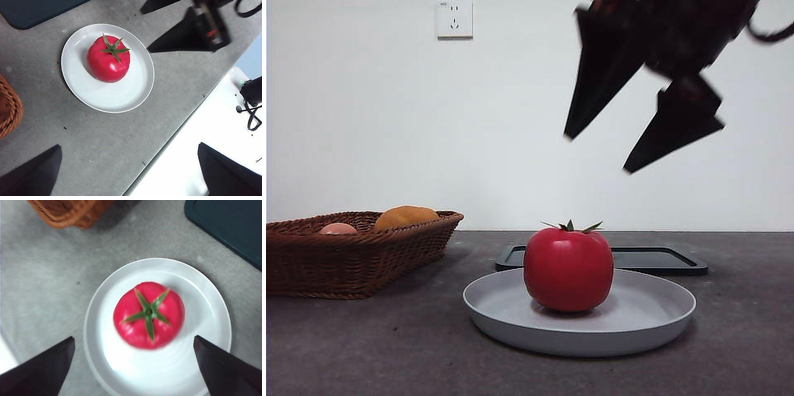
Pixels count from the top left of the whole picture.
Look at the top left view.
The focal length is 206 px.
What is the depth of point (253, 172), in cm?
8.6
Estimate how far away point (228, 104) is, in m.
0.51
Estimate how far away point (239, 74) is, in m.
0.56
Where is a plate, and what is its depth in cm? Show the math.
Location: (132, 97)
Edges: (73, 33), (142, 103)
Span in the image = √((142 - 73)² + (103 - 33)²) = 98 px
True span ≈ 18.9 cm
Distance from the camera = focal length × true span / span in the image = 206 × 18.9 / 98 = 39.7 cm
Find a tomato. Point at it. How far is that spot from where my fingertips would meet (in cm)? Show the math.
Where the fingertips would meet: pixel (132, 148), depth ≈ 12.3 cm
Tomato: pixel (108, 58), depth ≈ 35.8 cm
Ahead = object depth - fingertip depth = 35.8 - 12.3 = 23.5 cm
Right of the fingertips ≈ -3.9 cm
Down from the fingertips ≈ -10.1 cm
Straight-line distance = √(ahead² + right² + down²) = √(23.5² + (-3.9)² + (-10.1)²) = 25.9 cm
